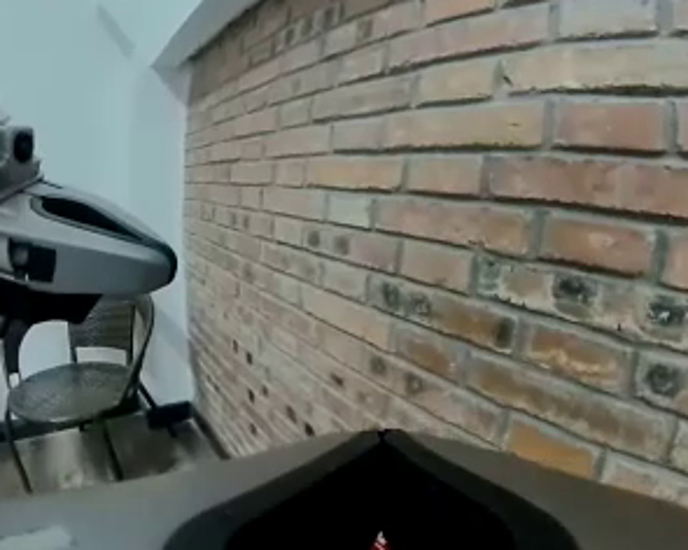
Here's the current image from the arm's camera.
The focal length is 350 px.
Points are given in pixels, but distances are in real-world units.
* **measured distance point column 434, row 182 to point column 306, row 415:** 0.56 metres
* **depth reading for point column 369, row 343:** 0.55 metres
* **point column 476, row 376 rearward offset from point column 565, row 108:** 0.12 metres
